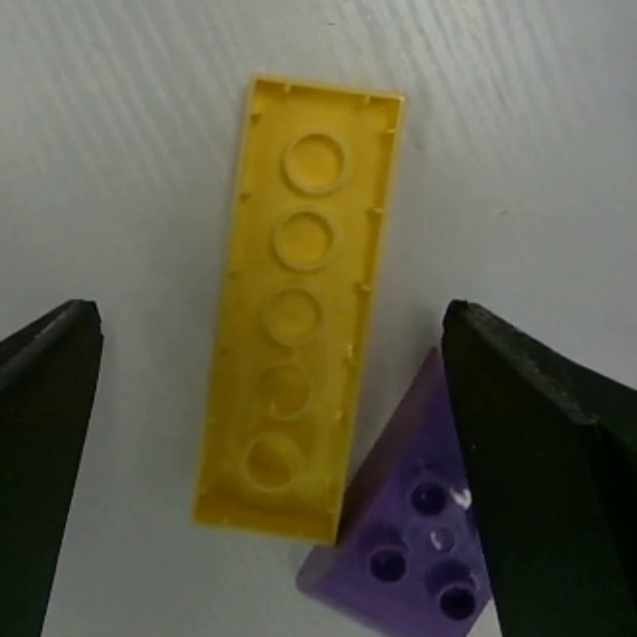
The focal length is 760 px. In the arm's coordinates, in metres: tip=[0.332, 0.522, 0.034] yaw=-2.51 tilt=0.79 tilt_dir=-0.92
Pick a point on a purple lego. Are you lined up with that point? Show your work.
Purple lego: pixel (404, 572)
Spot straight below the gripper: (268, 310)
Gap right in the image ≈ 0.026 m
Gap up in the image ≈ -0.050 m
Image right, in the arm's axes = (cos(yaw), sin(yaw)) = (cos(-2.51), sin(-2.51)) = (-0.807, -0.590)
Image up, in the arm's axes = (-sin(yaw), cos(yaw)) = (0.590, -0.807)
Move = gap right × image right + gap up × image up = 0.026 × (-0.807, -0.590) + (-0.050) × (0.590, -0.807) = (-0.050, 0.025) m
Target = tip + move = (0.332, 0.522) + (-0.050, 0.025) = (0.282, 0.547) m
Length of the move = √((-0.050)² + 0.025²) = 0.056 m
Lined up (within 0.02 m)? 0.056 ≥ 0.02, so no
